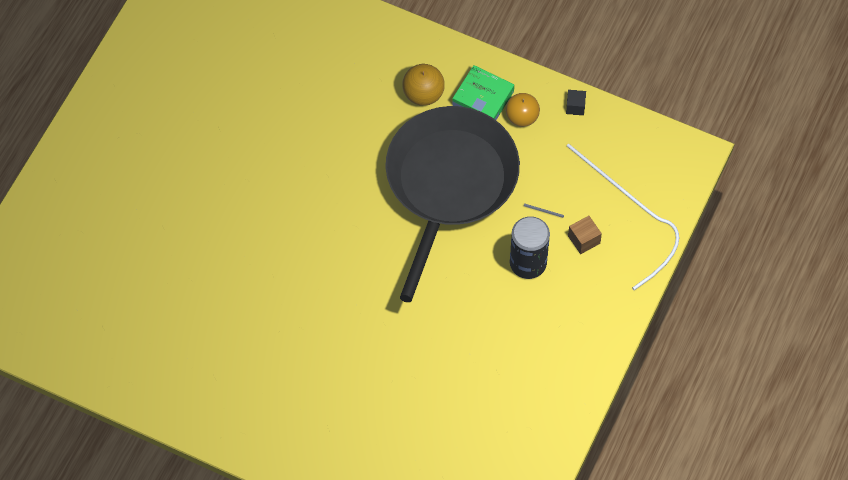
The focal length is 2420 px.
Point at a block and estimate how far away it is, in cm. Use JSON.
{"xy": [584, 234], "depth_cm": 426.7}
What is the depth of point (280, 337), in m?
4.225
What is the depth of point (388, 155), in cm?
433.4
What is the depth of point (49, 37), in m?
5.229
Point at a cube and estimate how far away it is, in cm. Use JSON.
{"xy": [576, 102], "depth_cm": 439.4}
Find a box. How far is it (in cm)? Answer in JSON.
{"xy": [483, 92], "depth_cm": 440.9}
